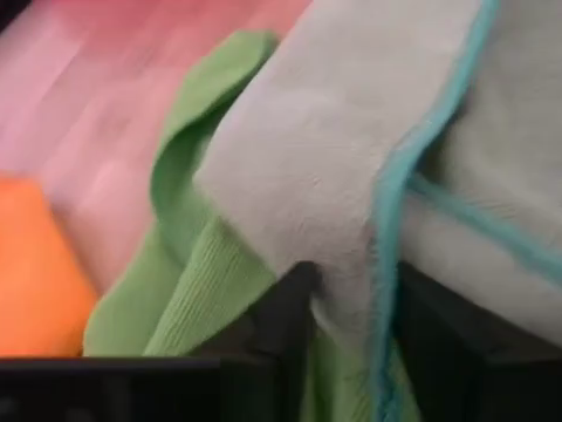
[INFO] real distance point (4, 134) to point (424, 382): 31 centimetres
[INFO] point-to-point distance point (381, 274)–point (225, 160): 7 centimetres
[INFO] distance from point (290, 400) to point (542, 88): 16 centimetres
[INFO] point (225, 160) depth (from camera): 13 centimetres
[INFO] measured depth of point (526, 297): 9 centimetres
[INFO] farthest of point (4, 134) and point (290, 400): Point (4, 134)
[INFO] point (542, 88) distance from lens: 15 centimetres
